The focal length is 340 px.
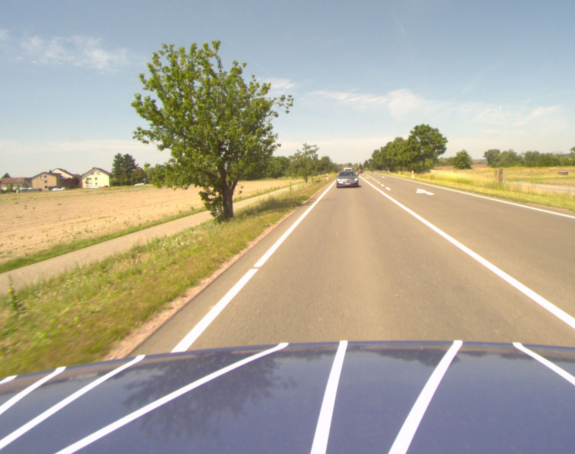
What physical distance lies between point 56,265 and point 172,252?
21.3 ft

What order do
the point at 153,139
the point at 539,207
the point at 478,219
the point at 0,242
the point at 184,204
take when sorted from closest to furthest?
the point at 478,219 < the point at 539,207 < the point at 153,139 < the point at 0,242 < the point at 184,204

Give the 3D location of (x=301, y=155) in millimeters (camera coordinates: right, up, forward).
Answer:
(2247, 9968, 46322)

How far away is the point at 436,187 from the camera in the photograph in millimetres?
23568

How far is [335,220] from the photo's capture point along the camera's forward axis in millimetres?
10994

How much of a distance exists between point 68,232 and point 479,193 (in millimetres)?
23434

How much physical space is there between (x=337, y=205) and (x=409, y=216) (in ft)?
15.8

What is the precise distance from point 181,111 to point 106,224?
14546 millimetres

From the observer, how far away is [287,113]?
14957 mm

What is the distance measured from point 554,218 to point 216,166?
10889 millimetres

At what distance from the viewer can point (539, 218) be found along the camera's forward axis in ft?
29.5

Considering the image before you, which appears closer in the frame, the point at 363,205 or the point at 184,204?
the point at 363,205

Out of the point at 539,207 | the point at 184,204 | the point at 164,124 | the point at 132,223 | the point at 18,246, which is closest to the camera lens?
the point at 539,207

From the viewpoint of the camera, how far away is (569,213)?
931 cm

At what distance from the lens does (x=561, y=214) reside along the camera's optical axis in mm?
9265

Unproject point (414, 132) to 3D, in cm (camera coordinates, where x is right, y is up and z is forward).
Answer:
(2042, 1493, 5011)

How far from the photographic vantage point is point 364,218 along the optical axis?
11.0 metres

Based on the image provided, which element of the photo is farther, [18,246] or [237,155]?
[18,246]

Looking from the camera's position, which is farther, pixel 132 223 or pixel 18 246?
pixel 132 223

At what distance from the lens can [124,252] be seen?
1287 centimetres

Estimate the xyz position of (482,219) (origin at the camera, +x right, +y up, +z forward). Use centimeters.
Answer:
(588, 19, 942)

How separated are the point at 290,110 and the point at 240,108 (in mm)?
2187

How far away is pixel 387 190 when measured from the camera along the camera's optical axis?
76.2 feet
